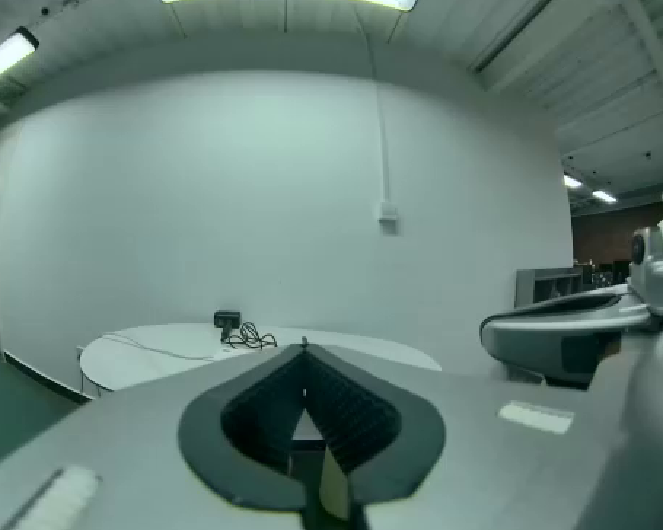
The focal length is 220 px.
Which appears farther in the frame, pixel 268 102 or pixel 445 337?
pixel 445 337

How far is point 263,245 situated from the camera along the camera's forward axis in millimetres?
974

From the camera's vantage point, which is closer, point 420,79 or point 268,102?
point 268,102

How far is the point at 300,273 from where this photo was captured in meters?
1.011

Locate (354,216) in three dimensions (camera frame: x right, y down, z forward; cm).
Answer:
(11.5, -23.4, 104.3)

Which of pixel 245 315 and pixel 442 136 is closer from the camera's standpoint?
pixel 245 315

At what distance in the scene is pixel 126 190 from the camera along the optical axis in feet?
2.693

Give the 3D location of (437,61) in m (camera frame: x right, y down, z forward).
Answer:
(0.815, -1.392, 1.112)

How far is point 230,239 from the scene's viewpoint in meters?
0.945

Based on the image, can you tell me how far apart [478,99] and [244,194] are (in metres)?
1.721

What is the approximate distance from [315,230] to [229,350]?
624mm

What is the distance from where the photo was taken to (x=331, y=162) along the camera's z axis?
101.0cm

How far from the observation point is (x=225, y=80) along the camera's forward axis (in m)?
0.880

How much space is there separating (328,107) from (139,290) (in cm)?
139.5

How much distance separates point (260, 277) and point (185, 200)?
0.535 meters

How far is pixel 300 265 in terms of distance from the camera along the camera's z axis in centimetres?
101.0

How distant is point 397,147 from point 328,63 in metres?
0.666

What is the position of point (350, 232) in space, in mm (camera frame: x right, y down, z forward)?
(92, -156, 1043)

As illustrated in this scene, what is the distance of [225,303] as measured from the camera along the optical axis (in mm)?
954

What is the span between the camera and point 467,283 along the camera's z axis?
1.175 meters

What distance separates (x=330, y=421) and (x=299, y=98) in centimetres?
130.7
